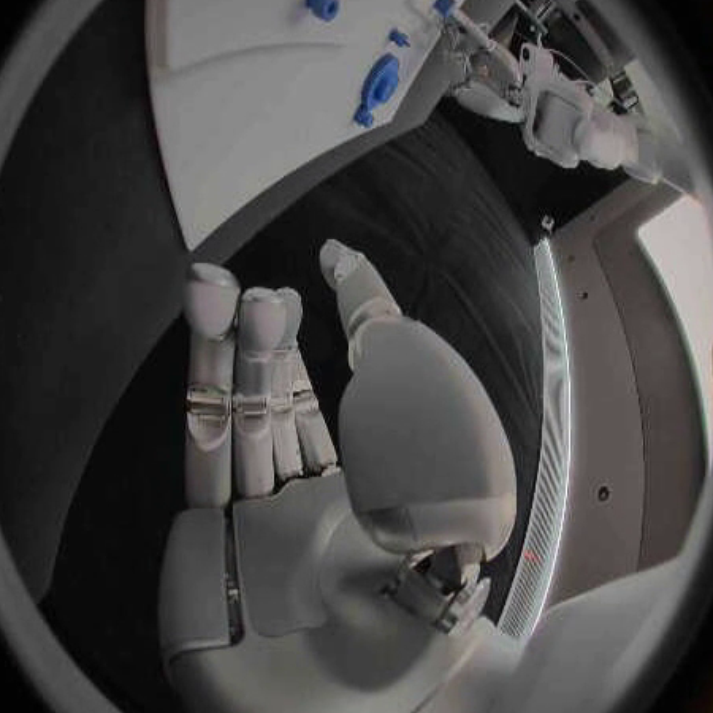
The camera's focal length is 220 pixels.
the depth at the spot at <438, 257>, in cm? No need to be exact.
Depth: 101 cm.
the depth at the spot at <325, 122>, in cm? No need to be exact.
Depth: 17 cm.
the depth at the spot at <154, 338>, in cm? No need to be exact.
Depth: 15 cm.
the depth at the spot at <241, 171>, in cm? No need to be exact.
Depth: 13 cm.
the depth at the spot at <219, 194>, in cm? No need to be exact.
Depth: 12 cm.
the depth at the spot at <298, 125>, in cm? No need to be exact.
Depth: 14 cm.
